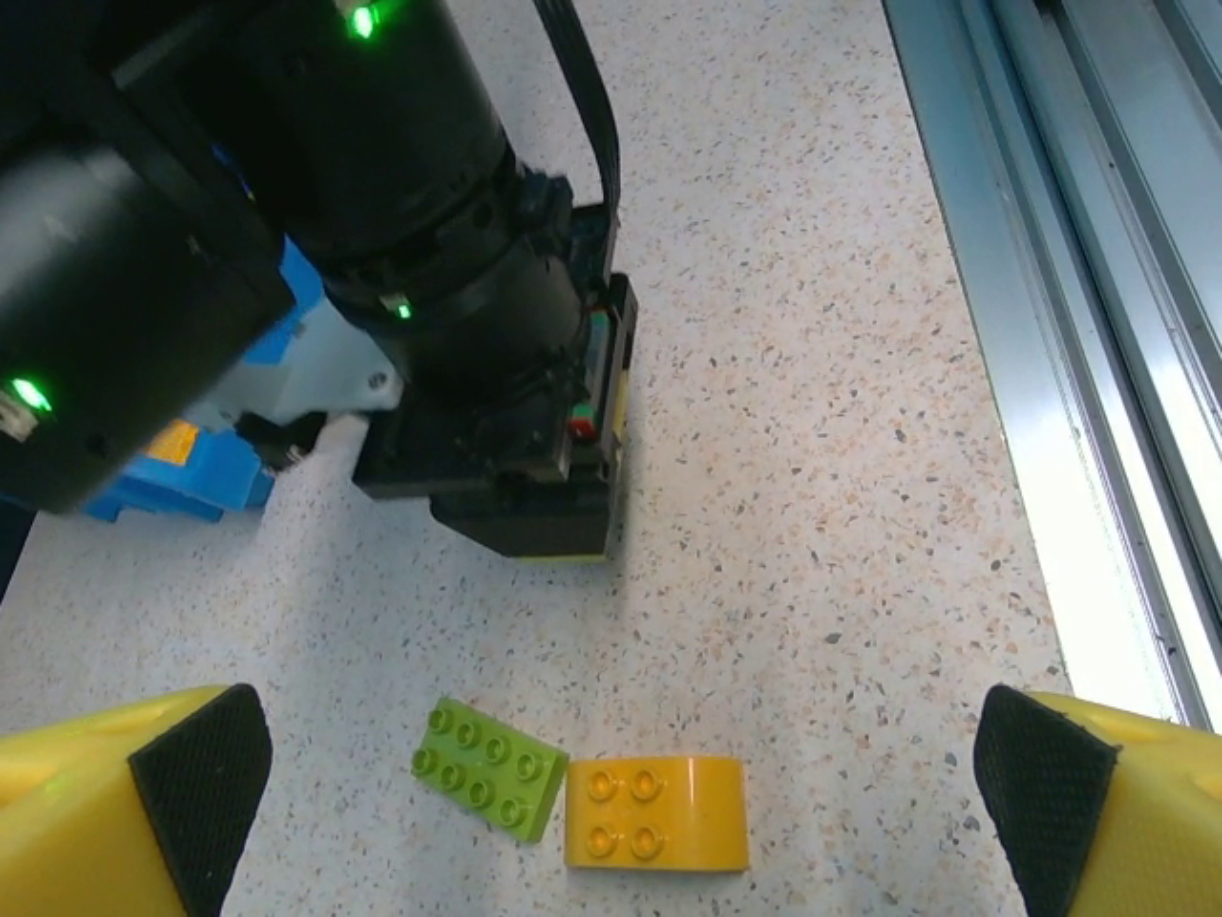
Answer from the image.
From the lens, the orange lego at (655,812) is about 227 mm away.
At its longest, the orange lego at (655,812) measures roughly 59 mm.
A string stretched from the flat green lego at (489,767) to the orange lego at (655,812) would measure 77 mm.
